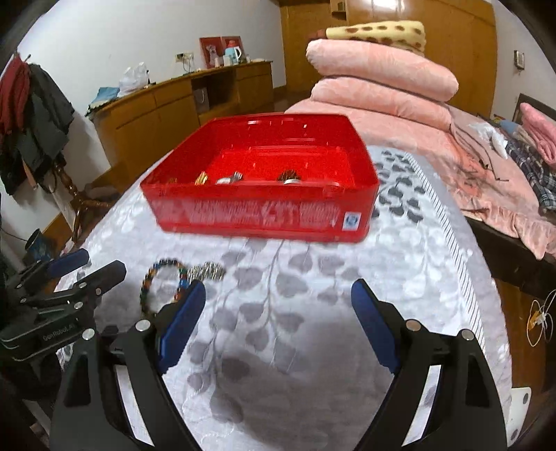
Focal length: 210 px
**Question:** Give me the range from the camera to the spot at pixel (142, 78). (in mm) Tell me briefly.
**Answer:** The spot at pixel (142, 78) sits 1066 mm from the camera.

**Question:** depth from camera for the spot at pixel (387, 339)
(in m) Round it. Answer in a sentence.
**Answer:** In this image, the depth of the spot at pixel (387, 339) is roughly 0.07 m.

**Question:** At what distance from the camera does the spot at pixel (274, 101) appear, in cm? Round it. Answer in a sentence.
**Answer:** Along the camera's viewing axis, the spot at pixel (274, 101) is 266 cm out.

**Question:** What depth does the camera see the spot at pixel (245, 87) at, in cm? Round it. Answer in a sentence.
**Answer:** From the viewpoint of this photo, the spot at pixel (245, 87) is 197 cm away.

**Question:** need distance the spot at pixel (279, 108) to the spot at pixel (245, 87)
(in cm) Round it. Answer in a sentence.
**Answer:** In the real scene, the spot at pixel (279, 108) and the spot at pixel (245, 87) are separated by 55 cm, point to point.

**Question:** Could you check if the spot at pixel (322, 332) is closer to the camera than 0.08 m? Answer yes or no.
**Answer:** no

